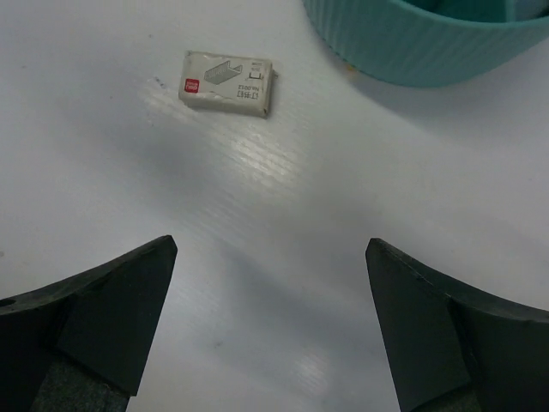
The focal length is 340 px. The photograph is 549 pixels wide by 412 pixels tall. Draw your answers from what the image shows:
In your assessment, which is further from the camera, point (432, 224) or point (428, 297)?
point (432, 224)

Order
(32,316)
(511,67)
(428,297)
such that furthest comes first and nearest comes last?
(511,67) → (428,297) → (32,316)

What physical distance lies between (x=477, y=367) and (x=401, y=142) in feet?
0.553

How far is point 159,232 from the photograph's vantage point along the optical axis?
8.75 inches

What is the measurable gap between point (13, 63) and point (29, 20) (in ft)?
0.102

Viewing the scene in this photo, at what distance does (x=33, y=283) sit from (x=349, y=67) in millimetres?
256

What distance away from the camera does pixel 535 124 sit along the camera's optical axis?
20.9 centimetres

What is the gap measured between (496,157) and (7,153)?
0.324 meters

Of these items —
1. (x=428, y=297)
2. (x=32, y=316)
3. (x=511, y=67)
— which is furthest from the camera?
(x=511, y=67)

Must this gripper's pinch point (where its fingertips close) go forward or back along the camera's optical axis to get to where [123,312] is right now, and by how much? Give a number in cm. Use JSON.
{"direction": "back", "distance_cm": 4.5}

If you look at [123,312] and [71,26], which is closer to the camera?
[123,312]

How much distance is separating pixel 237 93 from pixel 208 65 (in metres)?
0.025

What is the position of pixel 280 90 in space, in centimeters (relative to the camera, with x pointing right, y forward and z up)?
(-0.1, 21.7, 7.3)

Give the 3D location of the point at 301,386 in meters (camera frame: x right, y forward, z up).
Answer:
(0.013, 0.218, -0.119)

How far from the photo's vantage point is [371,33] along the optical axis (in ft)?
0.473

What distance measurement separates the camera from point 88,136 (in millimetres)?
225

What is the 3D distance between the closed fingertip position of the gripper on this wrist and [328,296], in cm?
8.6

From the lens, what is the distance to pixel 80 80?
0.737 feet

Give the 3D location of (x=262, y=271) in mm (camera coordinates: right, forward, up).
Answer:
(-12, 219, -44)

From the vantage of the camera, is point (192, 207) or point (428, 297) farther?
point (192, 207)

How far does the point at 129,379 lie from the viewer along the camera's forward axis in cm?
10.9

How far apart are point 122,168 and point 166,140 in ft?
0.117

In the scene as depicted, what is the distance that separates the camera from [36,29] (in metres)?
0.226

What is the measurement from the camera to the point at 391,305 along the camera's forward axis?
11.7 cm

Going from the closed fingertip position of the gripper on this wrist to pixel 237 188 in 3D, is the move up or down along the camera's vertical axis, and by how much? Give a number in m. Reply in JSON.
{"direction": "up", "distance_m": 0.029}

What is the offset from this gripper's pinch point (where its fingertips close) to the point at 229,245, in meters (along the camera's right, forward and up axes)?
(-0.028, 0.071, -0.008)

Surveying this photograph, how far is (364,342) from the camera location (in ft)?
0.706
